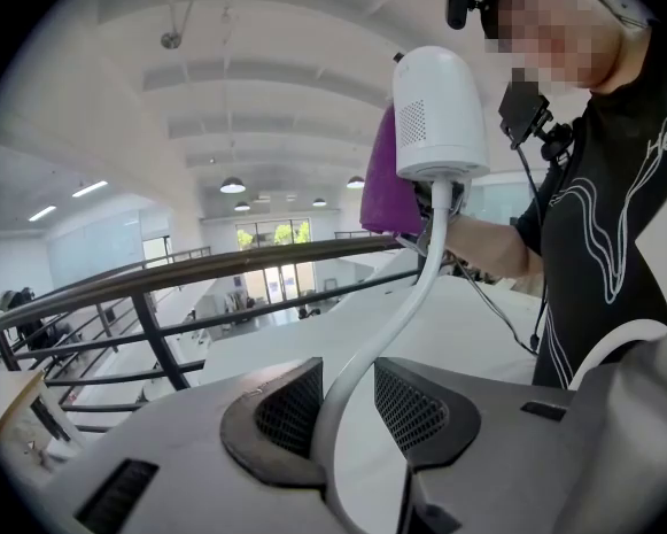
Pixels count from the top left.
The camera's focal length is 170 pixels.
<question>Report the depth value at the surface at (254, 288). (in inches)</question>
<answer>301.0in</answer>
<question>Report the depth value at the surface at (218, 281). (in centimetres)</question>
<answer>664.1cm</answer>
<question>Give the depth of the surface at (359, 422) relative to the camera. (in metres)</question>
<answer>0.232m</answer>
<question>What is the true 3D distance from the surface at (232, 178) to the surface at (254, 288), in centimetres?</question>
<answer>553.0cm</answer>
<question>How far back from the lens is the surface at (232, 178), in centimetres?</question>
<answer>313.3cm</answer>
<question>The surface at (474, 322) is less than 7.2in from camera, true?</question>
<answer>no</answer>
